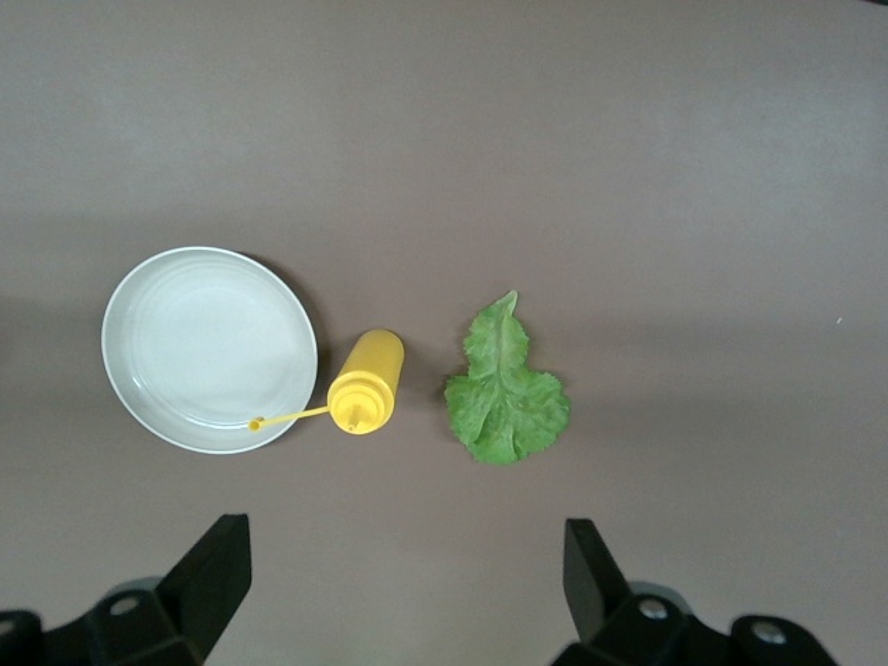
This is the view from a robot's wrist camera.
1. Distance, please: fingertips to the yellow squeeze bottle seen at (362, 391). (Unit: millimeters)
It measures 217 millimetres.
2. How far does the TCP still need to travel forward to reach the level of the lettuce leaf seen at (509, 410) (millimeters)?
349 millimetres.
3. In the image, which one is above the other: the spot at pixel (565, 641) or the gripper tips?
The gripper tips appear above the spot at pixel (565, 641) in the image.
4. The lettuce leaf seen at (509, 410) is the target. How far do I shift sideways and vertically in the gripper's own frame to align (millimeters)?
Move the gripper 74 millimetres to the right and 53 millimetres down.
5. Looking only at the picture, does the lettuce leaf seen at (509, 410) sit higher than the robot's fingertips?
Yes.
